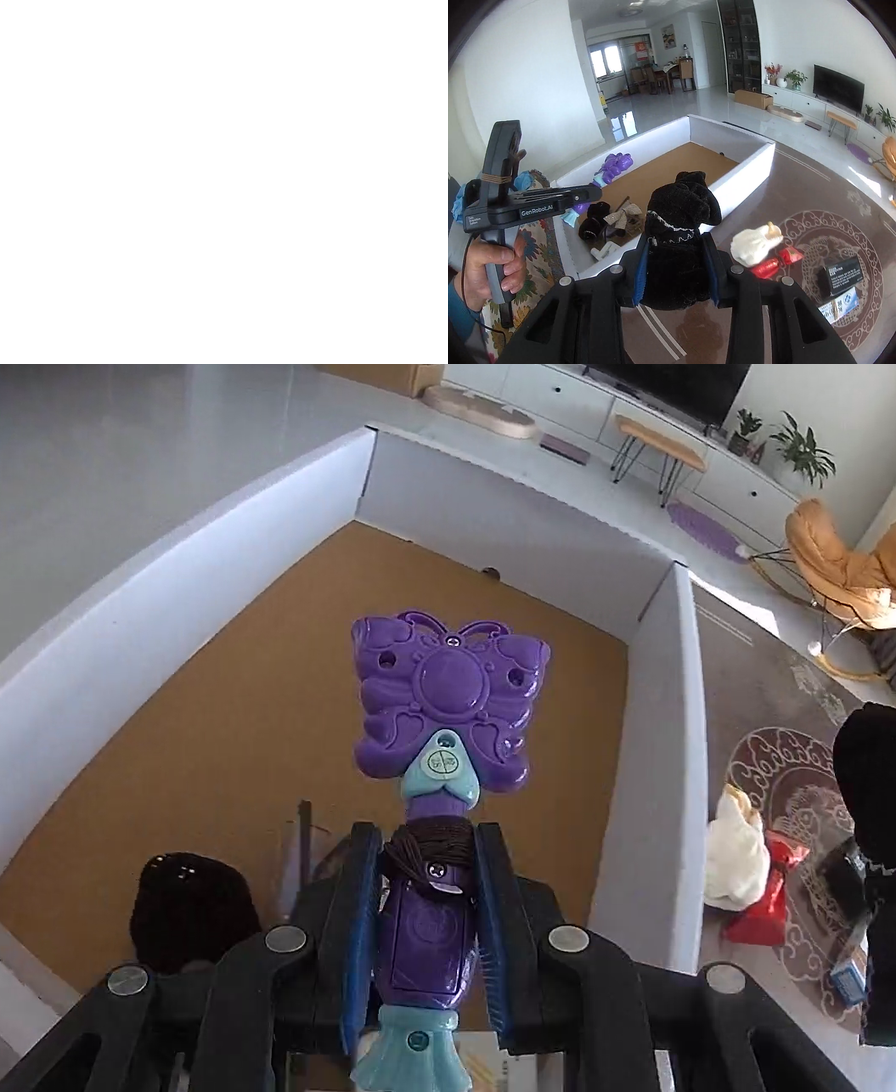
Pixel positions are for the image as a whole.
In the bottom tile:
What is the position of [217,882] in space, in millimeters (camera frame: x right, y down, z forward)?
(-100, 69, 207)

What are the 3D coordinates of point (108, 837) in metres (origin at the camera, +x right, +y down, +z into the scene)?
(-0.172, 0.058, 0.222)

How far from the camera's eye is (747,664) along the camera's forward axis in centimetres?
53.8

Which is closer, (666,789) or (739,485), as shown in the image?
(666,789)

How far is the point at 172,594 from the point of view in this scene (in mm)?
255

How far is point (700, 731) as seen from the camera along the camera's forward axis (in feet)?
0.85

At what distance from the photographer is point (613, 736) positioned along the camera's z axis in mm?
377

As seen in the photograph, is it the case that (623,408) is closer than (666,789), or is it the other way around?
(666,789)

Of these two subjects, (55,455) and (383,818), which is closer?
(383,818)

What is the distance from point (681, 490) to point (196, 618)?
2.86 m

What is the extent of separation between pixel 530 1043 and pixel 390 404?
273.5 cm

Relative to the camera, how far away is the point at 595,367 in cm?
228.6

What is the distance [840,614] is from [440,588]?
198.1 cm

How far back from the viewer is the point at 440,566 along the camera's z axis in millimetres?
452

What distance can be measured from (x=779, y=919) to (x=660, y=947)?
0.600ft

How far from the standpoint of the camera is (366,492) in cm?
44.4

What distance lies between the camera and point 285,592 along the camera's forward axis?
37.3cm
